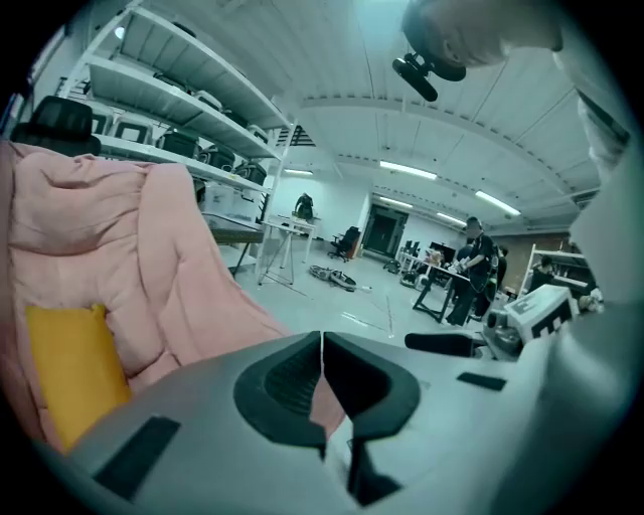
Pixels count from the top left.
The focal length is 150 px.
1. So how far away from us is the point at (334, 233) in this picture? Use feet. Number only.
17.1
2. Work out whether the point at (211, 211) or the point at (309, 158) is the more distant one.
point at (309, 158)
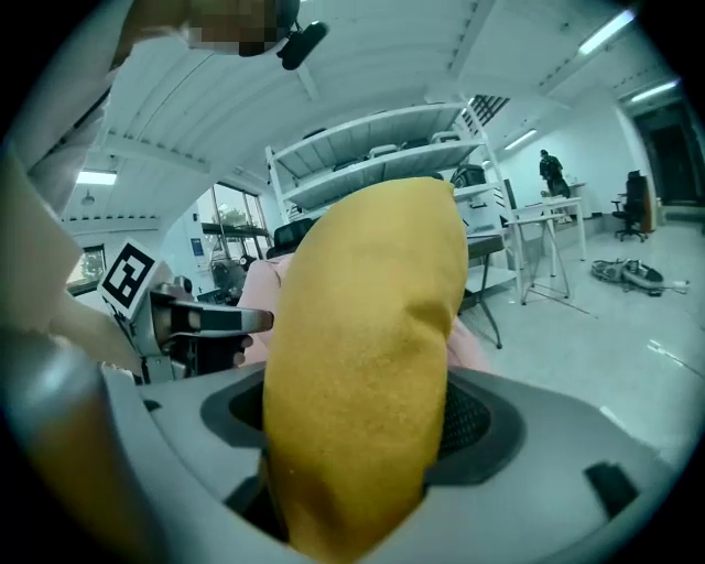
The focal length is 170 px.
3. So how far away from us is the point at (462, 334) in this picture? Use feet. Number only.
0.8
4. Work out whether the point at (263, 142) or the point at (426, 165) is the more distant one.
point at (263, 142)
